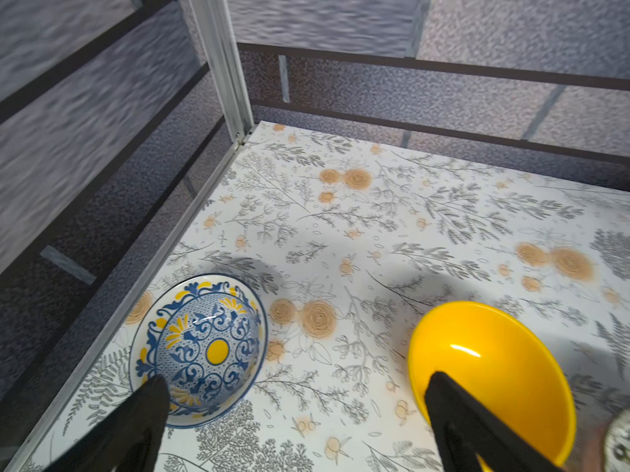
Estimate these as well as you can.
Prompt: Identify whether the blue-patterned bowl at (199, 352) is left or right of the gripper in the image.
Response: left

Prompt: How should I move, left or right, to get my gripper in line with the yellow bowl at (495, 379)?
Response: right

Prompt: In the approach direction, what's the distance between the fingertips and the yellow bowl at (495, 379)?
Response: 92 mm

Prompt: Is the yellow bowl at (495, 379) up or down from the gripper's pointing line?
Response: down

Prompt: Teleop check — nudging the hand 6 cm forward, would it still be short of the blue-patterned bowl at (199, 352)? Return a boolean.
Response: true

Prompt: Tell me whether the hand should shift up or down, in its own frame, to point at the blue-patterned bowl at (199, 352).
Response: down

